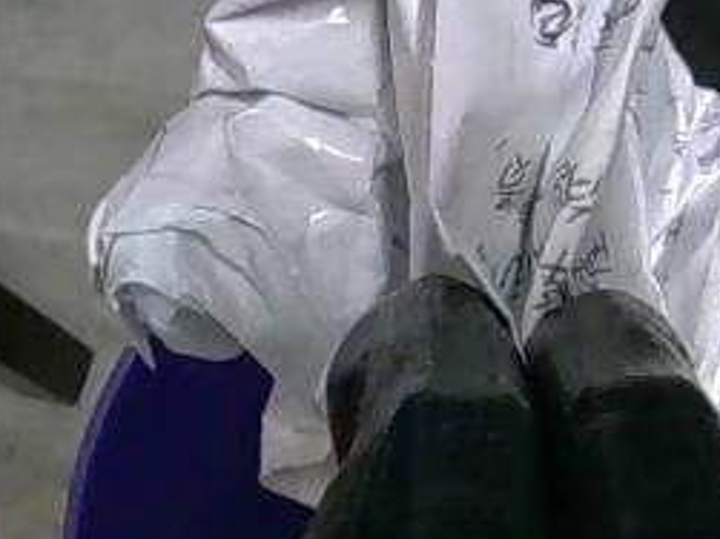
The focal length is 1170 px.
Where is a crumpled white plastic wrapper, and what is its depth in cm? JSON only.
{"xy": [466, 153], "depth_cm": 11.7}
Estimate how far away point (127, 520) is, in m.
0.40
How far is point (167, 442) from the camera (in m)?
0.42
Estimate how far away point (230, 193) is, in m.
0.12
